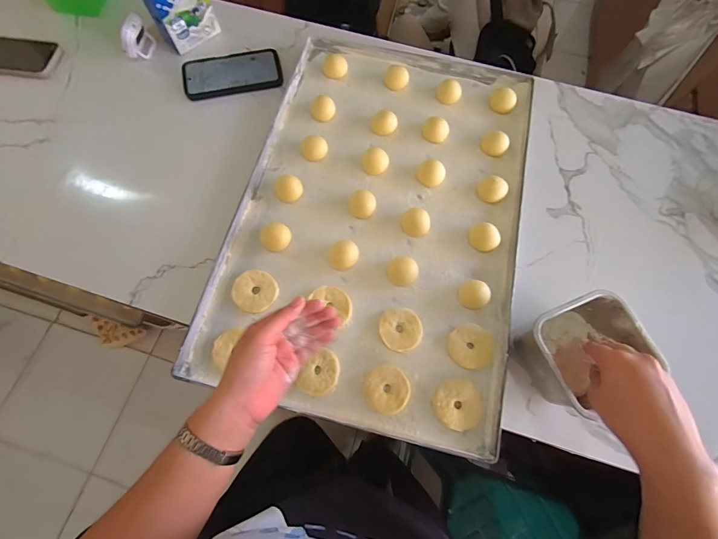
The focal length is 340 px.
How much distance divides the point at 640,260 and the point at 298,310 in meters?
0.502

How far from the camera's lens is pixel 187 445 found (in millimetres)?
284

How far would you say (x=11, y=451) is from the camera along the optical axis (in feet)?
3.636

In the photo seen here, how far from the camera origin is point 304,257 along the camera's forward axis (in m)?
0.496

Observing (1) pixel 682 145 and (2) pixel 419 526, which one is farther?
(1) pixel 682 145

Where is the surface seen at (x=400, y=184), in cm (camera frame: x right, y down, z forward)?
(6.6, -13.5, 53.7)

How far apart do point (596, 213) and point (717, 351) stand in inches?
9.47

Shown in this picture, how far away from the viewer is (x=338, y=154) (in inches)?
21.67

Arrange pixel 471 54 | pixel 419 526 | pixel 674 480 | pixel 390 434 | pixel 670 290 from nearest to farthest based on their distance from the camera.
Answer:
pixel 674 480 < pixel 419 526 < pixel 390 434 < pixel 670 290 < pixel 471 54

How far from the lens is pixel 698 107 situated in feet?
2.970

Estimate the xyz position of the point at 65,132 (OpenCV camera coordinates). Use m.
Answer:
(-0.486, -0.227, 0.560)

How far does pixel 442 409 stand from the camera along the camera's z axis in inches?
16.56

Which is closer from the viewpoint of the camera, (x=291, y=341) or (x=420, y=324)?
(x=291, y=341)

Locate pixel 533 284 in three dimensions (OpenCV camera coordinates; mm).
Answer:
(253, 22, 490)

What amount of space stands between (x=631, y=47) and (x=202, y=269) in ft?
4.681

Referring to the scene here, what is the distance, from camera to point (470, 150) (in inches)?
21.78

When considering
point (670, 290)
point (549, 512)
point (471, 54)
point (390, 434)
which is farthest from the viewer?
point (471, 54)

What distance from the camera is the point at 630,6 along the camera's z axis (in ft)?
4.640

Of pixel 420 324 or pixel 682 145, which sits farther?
pixel 682 145

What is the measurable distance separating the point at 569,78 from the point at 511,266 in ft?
5.603

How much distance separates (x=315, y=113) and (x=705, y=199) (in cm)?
63.6

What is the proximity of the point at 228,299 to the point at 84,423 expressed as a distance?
1.061 metres

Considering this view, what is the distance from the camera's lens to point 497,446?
1.328 feet
